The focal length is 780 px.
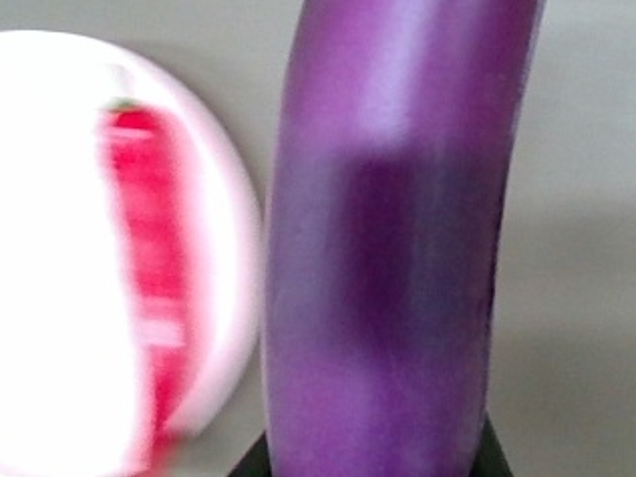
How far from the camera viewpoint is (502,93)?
0.101 m

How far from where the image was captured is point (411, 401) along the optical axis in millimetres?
110

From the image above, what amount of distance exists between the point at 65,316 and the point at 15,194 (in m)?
0.060

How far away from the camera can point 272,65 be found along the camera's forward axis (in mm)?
345

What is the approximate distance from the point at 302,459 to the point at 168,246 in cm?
23.2

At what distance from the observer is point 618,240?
315 millimetres

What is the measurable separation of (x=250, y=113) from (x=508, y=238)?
0.413ft

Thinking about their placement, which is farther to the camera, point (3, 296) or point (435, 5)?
point (3, 296)

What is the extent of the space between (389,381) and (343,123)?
3.6cm

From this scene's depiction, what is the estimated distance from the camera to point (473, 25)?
3.78 inches

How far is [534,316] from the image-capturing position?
328 mm

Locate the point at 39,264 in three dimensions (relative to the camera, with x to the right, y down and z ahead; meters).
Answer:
(-0.124, 0.011, 0.377)

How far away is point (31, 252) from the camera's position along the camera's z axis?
1.238 ft

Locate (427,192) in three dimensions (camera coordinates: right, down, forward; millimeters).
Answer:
(14, -6, 101)

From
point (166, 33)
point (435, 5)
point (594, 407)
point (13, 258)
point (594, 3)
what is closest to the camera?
point (435, 5)

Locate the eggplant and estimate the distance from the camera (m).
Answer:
(405, 244), 0.103 m

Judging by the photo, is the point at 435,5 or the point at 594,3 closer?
the point at 435,5

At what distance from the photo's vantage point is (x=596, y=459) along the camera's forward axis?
32.9cm
